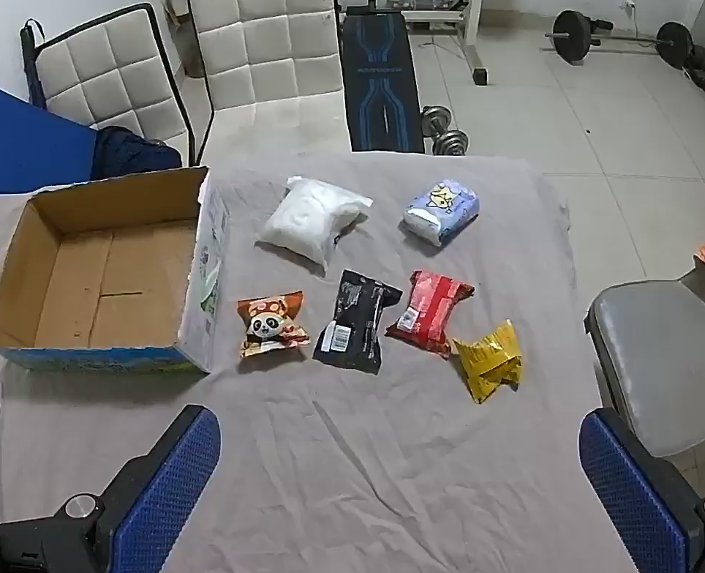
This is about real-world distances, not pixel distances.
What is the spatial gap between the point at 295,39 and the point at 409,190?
2.449 feet

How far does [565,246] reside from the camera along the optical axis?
633 mm

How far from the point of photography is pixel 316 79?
4.017 ft

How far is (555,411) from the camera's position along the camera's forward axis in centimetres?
50.2

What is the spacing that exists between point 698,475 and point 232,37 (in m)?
1.941

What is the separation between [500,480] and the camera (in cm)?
47.1

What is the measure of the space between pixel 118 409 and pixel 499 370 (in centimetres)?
49.7

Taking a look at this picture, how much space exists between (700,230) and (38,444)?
2207 millimetres

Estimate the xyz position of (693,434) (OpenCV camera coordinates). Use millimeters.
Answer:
(731, 329, 733)

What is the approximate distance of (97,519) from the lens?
7.4 centimetres

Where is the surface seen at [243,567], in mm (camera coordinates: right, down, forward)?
(-133, 322, 438)

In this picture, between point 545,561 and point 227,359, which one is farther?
point 227,359

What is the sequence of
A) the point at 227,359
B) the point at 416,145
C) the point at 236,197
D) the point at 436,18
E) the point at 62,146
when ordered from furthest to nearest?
1. the point at 436,18
2. the point at 416,145
3. the point at 62,146
4. the point at 236,197
5. the point at 227,359

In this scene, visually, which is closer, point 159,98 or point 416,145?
point 159,98

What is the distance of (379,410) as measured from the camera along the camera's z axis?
0.523 metres

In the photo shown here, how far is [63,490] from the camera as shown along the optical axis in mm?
480

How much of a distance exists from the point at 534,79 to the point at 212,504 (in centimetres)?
223.3

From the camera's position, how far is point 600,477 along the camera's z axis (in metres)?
0.098

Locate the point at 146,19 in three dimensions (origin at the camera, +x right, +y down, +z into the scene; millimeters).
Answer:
(-555, -685, 936)

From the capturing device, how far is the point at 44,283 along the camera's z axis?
0.626m

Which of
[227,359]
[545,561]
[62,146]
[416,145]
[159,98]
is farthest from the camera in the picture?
[416,145]

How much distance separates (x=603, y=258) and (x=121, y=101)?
65.44 inches

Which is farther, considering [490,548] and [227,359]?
[227,359]
